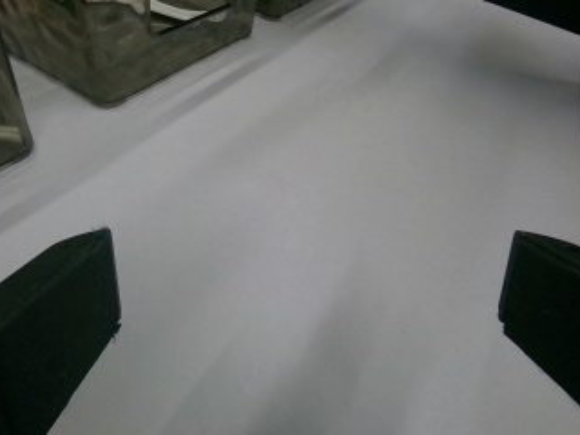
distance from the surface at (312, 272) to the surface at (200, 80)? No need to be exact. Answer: 6 in
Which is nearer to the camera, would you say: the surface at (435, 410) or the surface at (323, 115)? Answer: the surface at (435, 410)
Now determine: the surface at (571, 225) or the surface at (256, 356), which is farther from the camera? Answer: the surface at (571, 225)
